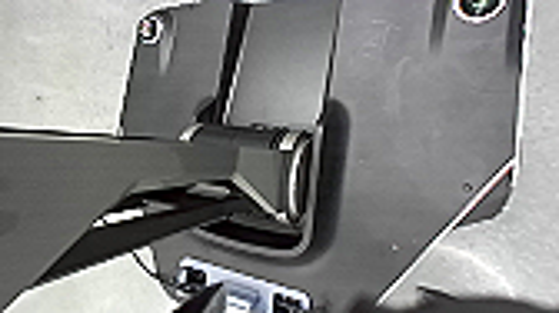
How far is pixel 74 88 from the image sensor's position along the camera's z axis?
1.082 m

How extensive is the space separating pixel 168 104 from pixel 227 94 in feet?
0.378

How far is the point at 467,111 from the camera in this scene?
14.22 inches

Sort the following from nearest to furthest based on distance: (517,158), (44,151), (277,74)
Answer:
(44,151)
(517,158)
(277,74)

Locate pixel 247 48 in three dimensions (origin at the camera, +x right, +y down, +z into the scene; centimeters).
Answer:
(-5.6, -19.6, 54.5)

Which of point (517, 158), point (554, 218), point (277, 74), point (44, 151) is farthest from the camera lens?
point (554, 218)

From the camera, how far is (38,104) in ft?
3.833

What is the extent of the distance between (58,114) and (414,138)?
1252mm

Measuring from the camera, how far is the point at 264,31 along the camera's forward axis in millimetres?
541

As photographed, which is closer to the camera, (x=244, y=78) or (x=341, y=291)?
(x=341, y=291)

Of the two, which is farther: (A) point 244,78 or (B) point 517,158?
(A) point 244,78

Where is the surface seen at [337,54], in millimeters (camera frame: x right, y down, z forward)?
(84, -145, 428)

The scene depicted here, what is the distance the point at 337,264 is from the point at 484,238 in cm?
40.4

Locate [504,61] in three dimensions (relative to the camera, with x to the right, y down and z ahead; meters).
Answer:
(0.264, -0.111, 0.352)

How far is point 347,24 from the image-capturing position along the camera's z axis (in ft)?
1.411

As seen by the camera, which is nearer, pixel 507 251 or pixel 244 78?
pixel 244 78

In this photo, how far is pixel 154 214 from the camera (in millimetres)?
231

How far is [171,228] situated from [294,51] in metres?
0.379

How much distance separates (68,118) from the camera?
1102 millimetres

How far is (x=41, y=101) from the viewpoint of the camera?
1.161 m

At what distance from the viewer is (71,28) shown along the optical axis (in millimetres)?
1087

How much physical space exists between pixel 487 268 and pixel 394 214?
394 millimetres

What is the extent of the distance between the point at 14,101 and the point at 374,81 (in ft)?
4.832
